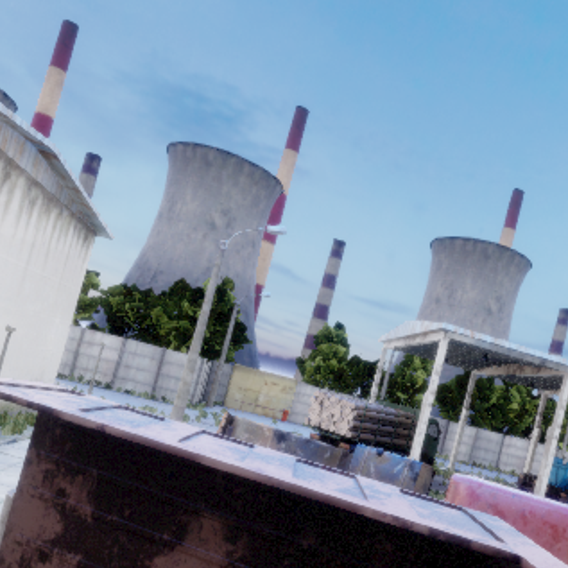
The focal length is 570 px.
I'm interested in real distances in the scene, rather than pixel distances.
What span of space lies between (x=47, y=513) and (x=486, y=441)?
52.1 meters

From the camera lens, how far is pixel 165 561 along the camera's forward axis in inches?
241

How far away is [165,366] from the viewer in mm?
43591

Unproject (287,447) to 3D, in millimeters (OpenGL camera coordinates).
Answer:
(105, -3308, -11246)

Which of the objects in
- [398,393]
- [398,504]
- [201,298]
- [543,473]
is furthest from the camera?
[398,393]

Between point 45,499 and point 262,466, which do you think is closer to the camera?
point 262,466

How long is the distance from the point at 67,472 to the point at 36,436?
24.9 inches

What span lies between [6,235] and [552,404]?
188 ft

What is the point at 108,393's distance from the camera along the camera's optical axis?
1568 inches

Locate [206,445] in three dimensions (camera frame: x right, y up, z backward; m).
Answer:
(-0.70, -1.57, -5.52)

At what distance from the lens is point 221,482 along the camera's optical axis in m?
6.08

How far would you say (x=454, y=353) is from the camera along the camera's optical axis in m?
35.4

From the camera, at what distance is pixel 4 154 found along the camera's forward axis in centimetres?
1849

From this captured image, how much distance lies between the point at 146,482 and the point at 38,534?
1557 millimetres

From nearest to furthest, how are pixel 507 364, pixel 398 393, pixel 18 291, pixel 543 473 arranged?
1. pixel 18 291
2. pixel 543 473
3. pixel 507 364
4. pixel 398 393

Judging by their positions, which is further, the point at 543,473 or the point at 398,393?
the point at 398,393

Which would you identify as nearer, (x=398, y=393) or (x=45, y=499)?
(x=45, y=499)

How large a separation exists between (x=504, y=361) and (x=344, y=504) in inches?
1267

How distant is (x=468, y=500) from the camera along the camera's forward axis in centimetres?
673

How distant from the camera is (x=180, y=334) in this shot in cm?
4648

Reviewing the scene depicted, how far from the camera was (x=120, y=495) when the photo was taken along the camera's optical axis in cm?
658

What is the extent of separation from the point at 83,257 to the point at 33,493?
2079cm

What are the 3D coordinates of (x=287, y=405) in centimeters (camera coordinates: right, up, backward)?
(54, -1138, -5191)
